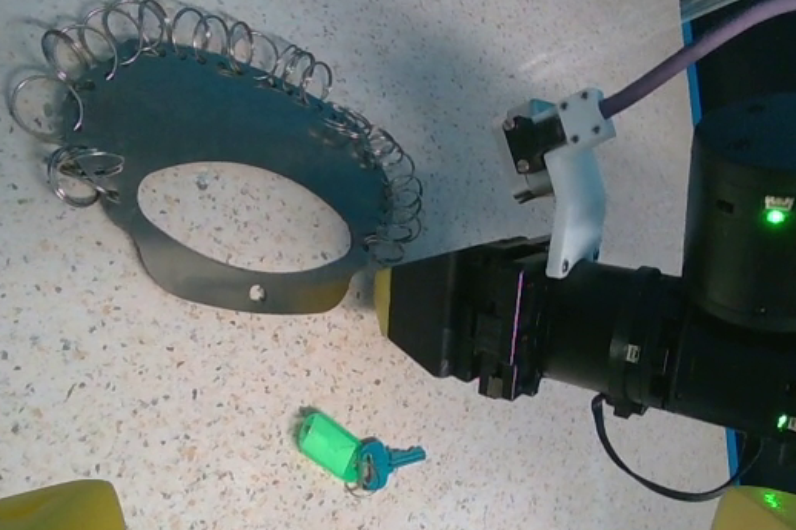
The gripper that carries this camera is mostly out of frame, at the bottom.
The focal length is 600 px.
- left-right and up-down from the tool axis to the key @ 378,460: Left: 1.9 cm, down: 14.8 cm
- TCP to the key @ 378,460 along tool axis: 17.3 cm
